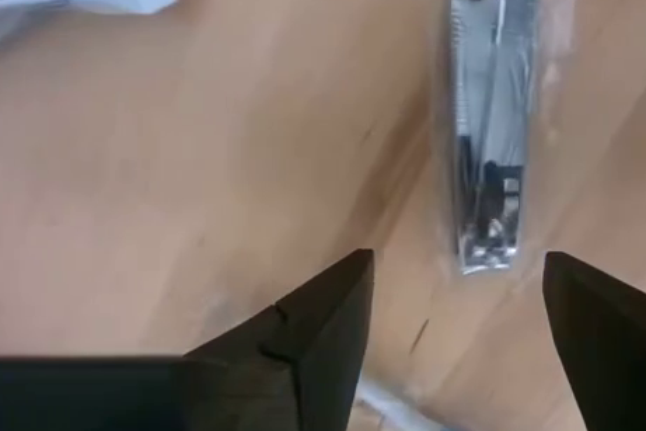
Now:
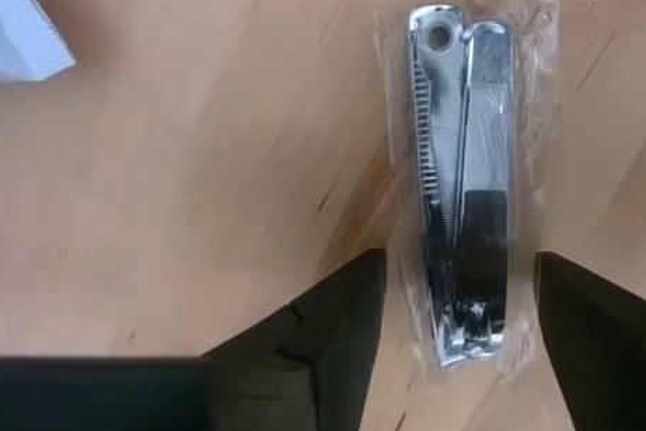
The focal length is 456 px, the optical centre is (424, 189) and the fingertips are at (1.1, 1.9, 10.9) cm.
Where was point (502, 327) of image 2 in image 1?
[515, 242]
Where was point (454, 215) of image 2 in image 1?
[479, 153]
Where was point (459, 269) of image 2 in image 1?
[481, 197]
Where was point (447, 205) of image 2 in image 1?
[474, 143]
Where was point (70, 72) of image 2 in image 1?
[170, 10]
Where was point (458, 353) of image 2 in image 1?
[478, 263]
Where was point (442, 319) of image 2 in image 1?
[465, 234]
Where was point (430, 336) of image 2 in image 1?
[455, 248]
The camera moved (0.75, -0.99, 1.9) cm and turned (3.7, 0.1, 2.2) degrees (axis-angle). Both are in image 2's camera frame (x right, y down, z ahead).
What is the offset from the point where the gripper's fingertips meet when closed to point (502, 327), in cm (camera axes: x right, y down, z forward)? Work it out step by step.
Same point in image 1: (515, 242)
Lens distortion: small
Without the rotation = (515, 242) rotated by (-3.7, -0.1, -2.2) degrees = (518, 269)
Shift in y = 269 - 327 = -58 px
Pixels from centre = 269 - 189 = 80 px
Depth = (focal length × move down - pixels from centre × move ahead) / shift = (456 × (-0.99) - 80 × 1.9) / (-58) = (-451.44 - 152) / (-58) = -603.44 / (-58) = 10.4 cm
Right of the camera = (x - centre x) × depth / focal length = (502 - 424) × 10.4 / 456 = 1.8 cm
Down from the camera = (y - centre y) × depth / focal length = (327 - 189) × 10.4 / 456 = 3.1 cm
From the fingertips = (right, down, depth) - fingertips = (1.8, 3.1, 10.4) - (1.1, 1.9, 10.9) = (0.7, 1.2, -0.5) cm
Between the fingers? maybe
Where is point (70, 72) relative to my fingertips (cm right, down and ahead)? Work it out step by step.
Same point in image 1: (170, 10)
Lens distortion: small
Without the rotation = (170, 10) rotated by (-3.7, -0.1, -2.2) degrees = (169, 53)
Shift in x = 169 - 70 = 99 px
Pixels from centre = 169 - 424 = -255 px
Depth = (focal length × move right - pixels from centre × move ahead) / shift = (456 × 0.75 - (-255) × 1.9) / 99 = (342 - (-484.5)) / 99 = 826.5 / 99 = 8.3 cm
Right of the camera = (x - centre x) × depth / focal length = (70 - 424) × 8.3 / 456 = -6.4 cm
Down from the camera = (y - centre y) × depth / focal length = (72 - 189) × 8.3 / 456 = -2.1 cm
From the fingertips = (right, down, depth) - fingertips = (-6.4, -2.1, 8.3) - (1.1, 1.9, 10.9) = (-7.5, -4.0, -2.6) cm
Between the fingers? no
